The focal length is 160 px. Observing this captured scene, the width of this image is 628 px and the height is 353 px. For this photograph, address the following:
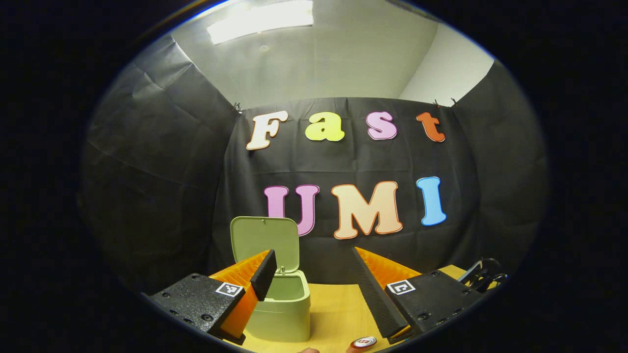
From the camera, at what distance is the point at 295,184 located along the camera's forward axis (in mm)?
826

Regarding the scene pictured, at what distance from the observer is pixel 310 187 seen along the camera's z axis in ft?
2.609

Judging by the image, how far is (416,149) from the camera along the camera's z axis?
76.8 centimetres

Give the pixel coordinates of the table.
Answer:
(333, 314)

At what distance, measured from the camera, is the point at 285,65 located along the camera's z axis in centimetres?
158.9

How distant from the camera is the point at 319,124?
3.043 feet

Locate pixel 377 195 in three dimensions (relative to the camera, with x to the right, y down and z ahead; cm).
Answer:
(31.4, 9.4, 72.7)

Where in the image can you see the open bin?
(279, 309)

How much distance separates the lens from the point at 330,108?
96.9 centimetres

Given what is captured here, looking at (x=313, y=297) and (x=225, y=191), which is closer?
(x=313, y=297)

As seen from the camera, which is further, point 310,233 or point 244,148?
point 244,148

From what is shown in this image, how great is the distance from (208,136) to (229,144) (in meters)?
0.226

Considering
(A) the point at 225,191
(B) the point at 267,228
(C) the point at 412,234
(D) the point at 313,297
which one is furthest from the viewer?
(A) the point at 225,191

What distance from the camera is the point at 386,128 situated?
854 millimetres

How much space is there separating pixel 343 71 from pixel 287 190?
202.1 centimetres

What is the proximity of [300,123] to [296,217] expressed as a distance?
0.653 m

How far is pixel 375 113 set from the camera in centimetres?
89.9

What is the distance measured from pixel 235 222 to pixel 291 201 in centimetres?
44.8

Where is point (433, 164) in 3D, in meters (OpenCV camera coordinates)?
(0.696, -0.093, 0.714)
